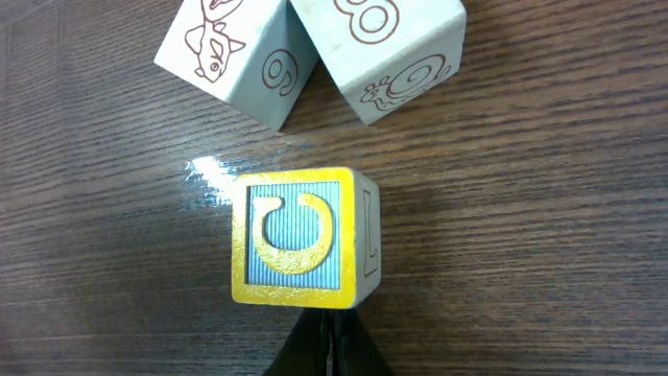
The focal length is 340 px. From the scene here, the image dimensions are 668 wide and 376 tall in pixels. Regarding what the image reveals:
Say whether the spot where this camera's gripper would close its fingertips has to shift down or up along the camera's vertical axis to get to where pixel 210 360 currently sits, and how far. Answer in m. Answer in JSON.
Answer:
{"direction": "down", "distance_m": 0.022}

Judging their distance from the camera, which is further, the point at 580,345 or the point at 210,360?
the point at 210,360

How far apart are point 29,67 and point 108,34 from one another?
0.05m

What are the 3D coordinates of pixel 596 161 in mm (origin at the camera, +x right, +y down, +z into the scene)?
(65, -6, 82)

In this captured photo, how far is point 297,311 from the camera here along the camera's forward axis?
102 millimetres

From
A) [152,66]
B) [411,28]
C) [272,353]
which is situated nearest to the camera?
[411,28]

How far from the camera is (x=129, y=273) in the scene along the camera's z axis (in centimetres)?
12.4

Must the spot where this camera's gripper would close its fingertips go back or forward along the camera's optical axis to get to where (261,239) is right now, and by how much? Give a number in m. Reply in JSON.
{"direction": "back", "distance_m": 0.022}

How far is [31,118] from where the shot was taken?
0.501 ft

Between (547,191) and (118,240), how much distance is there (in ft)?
0.47

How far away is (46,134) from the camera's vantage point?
0.15 metres

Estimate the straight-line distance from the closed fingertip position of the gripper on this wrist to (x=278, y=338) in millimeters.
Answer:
21

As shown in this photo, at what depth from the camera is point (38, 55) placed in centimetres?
15.6

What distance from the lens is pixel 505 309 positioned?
0.09 metres

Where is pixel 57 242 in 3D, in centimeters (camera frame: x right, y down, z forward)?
(-11.3, 2.3, 13.8)

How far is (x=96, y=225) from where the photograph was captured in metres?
0.13

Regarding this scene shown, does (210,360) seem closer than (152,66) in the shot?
Yes

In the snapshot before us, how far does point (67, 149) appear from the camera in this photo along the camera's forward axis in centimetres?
14.3

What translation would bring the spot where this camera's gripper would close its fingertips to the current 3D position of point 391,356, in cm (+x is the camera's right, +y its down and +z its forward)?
(1.7, 1.2, -0.2)

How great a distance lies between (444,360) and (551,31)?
0.09 metres

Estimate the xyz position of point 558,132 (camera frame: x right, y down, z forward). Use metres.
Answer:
(0.058, -0.014, 0.085)

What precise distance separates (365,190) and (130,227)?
0.10 meters

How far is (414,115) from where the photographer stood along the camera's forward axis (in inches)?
3.84

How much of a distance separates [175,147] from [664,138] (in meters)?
0.14

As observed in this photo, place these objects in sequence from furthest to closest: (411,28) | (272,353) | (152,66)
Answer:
1. (152,66)
2. (272,353)
3. (411,28)

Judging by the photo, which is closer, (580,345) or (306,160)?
(580,345)
